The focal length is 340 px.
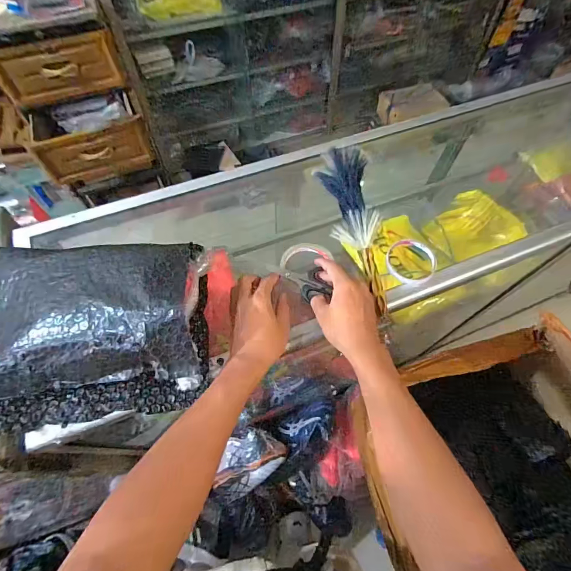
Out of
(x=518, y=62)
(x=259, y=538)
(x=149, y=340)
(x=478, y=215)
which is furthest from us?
(x=518, y=62)

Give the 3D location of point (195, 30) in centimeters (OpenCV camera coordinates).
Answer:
(-38.9, -109.6, 146.1)

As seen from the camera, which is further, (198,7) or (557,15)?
(557,15)

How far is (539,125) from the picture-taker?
952 mm

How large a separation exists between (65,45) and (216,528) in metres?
1.72

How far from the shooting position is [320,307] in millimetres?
485

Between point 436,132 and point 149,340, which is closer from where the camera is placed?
point 149,340

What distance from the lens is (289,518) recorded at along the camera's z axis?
1208mm

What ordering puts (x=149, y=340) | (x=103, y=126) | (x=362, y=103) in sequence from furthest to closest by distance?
(x=362, y=103) → (x=103, y=126) → (x=149, y=340)

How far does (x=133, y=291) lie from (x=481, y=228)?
0.77m

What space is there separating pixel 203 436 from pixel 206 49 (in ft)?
5.57

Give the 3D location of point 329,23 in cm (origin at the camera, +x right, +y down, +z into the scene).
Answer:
(20.2, -119.8, 155.1)

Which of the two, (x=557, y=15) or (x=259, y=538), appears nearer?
(x=259, y=538)

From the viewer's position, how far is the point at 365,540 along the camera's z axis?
3.540ft

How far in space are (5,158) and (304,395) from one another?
1.55 m

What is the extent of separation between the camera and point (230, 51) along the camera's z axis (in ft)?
5.06

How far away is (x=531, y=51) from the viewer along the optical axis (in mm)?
2081

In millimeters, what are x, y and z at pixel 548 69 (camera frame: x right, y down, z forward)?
(1563, -1283, 2020)

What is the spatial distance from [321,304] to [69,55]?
4.633 feet

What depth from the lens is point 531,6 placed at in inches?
77.84

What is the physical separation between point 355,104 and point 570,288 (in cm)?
146.3

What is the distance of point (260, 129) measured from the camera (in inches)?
69.47

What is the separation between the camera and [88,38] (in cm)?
121.4
